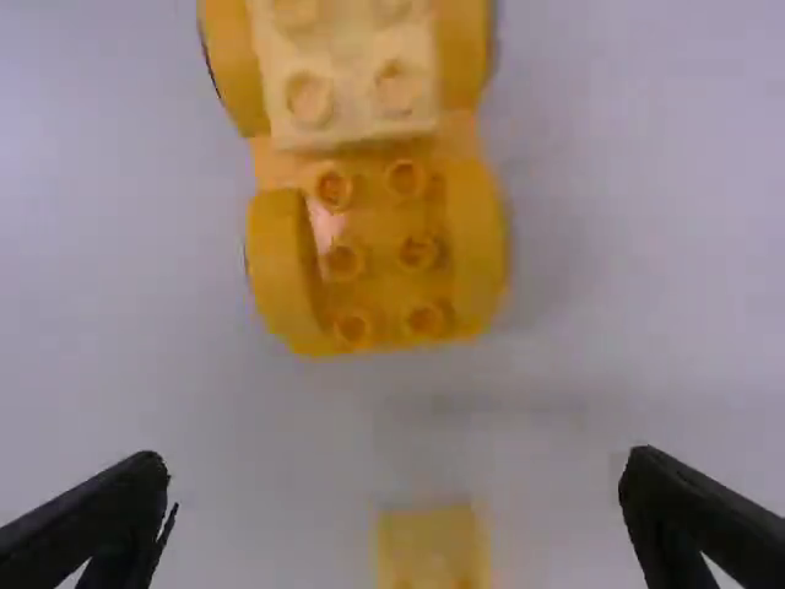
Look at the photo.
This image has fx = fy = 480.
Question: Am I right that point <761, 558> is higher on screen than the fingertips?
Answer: no

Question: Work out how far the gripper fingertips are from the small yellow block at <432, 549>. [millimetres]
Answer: 58mm

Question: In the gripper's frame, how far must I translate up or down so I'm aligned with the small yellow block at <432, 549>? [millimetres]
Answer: 53mm down

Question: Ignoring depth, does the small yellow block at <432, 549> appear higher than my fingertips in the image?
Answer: no

